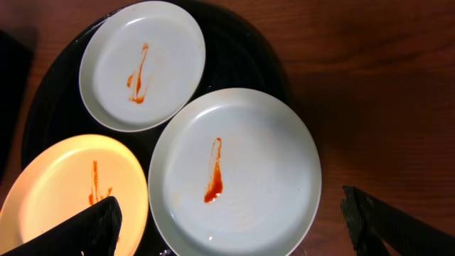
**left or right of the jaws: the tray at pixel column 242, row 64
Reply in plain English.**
The lateral correction needed for the tray at pixel column 242, row 64 is to the right.

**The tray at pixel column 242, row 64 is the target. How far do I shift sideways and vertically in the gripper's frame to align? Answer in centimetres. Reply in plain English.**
In the gripper's frame, pointing the fingers straight at the tray at pixel column 242, row 64 calls for a shift of 2 centimetres to the right and 2 centimetres up.

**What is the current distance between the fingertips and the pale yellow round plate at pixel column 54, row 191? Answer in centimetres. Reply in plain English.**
Distance from the claw tips to the pale yellow round plate at pixel column 54, row 191 is estimated at 31 centimetres.

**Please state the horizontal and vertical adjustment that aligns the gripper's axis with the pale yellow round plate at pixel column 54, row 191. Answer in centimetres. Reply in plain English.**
To line the gripper up with the pale yellow round plate at pixel column 54, row 191 in its own frame, it should move 23 centimetres to the left and 13 centimetres down.

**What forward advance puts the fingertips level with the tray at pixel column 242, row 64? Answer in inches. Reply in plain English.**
Along the tool axis, the tray at pixel column 242, row 64 sits beyond the tool tip by 9 inches.

